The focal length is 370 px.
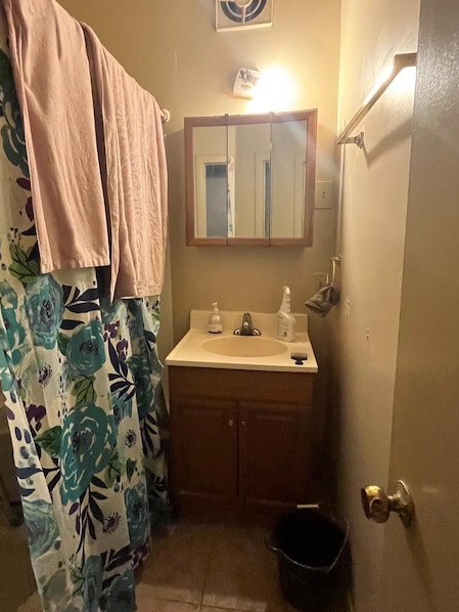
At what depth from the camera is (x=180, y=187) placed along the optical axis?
6.08ft

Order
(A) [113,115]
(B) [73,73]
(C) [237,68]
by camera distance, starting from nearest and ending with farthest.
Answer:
(B) [73,73], (A) [113,115], (C) [237,68]

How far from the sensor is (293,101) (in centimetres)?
170

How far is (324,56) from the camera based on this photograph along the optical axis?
64.5 inches

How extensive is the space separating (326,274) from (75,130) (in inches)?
50.9

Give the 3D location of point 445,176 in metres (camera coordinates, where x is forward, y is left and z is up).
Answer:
(0.48, -0.28, 0.17)

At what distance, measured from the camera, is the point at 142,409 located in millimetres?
1658

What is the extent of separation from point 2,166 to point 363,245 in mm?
1068

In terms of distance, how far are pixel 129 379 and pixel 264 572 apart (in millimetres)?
958

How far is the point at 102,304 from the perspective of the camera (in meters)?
1.26

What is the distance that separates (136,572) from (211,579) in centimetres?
31

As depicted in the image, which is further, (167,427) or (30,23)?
(167,427)

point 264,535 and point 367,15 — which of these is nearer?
point 367,15

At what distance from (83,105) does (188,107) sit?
0.87 meters

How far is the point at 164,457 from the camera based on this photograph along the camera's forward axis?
5.77ft

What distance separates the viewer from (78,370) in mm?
1147

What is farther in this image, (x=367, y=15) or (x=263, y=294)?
(x=263, y=294)

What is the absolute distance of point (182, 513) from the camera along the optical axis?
1.77 m

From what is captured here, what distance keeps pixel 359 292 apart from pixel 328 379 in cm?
78

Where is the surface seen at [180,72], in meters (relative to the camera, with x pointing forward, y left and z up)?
(1.73, 0.24, 1.15)

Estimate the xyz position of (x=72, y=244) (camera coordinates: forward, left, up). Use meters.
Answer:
(1.00, 0.44, 0.17)

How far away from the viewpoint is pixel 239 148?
175cm

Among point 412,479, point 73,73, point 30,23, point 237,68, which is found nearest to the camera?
point 412,479
